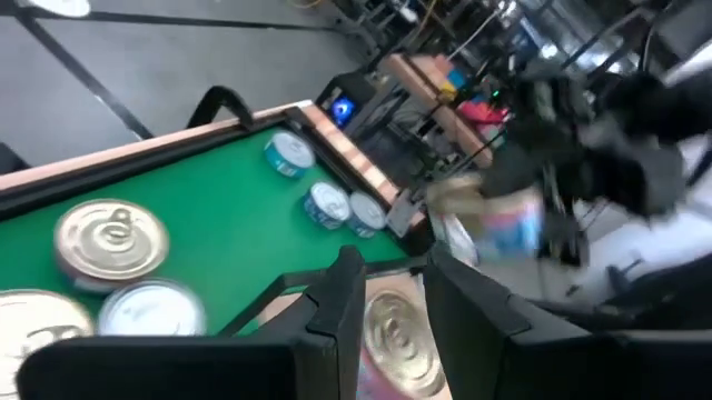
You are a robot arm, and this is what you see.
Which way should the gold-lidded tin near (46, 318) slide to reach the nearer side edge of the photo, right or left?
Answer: left
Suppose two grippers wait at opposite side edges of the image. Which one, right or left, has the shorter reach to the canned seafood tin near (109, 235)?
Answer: left
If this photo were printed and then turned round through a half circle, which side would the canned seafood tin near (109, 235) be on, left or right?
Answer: right
